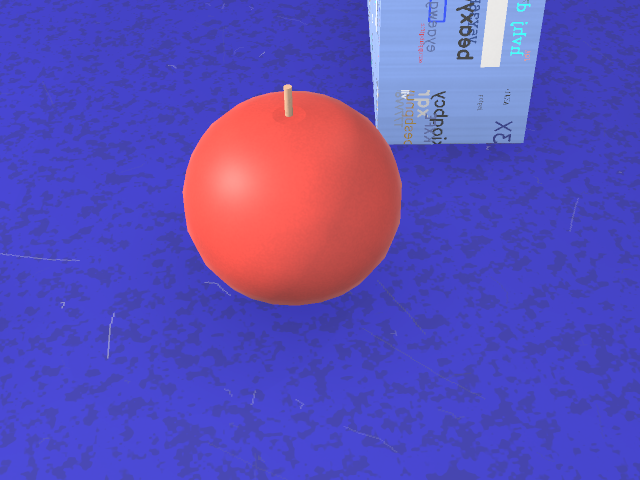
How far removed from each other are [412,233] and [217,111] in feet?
0.38

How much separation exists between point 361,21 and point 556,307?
0.683 ft

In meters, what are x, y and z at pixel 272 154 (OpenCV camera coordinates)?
(-0.014, -0.026, 0.281)

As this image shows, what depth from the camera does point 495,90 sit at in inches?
14.64

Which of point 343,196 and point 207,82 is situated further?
point 207,82

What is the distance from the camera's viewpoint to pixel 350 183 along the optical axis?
0.926 ft

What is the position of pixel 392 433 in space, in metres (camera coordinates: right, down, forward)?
(0.022, 0.058, 0.282)

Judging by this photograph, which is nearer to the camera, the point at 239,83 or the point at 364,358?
the point at 364,358

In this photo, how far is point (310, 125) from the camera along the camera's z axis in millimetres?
287

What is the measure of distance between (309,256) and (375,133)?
48 mm

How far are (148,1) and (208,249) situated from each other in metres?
0.24

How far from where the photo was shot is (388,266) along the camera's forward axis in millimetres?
336

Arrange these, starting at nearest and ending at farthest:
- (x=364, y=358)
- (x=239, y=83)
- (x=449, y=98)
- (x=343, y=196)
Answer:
(x=343, y=196) < (x=364, y=358) < (x=449, y=98) < (x=239, y=83)

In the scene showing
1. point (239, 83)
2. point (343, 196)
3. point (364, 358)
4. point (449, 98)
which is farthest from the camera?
point (239, 83)

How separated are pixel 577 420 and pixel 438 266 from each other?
77mm

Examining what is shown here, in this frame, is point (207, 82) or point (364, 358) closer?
point (364, 358)

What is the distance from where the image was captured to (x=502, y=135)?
0.39 meters

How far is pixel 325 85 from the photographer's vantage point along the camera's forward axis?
1.396 feet

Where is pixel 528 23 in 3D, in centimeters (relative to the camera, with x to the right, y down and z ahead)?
(7.8, -8.1, 35.2)

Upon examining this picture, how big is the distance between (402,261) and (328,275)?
0.183ft

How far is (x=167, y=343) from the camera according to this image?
31.1cm

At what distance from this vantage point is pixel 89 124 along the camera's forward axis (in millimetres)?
406

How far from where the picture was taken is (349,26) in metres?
0.47
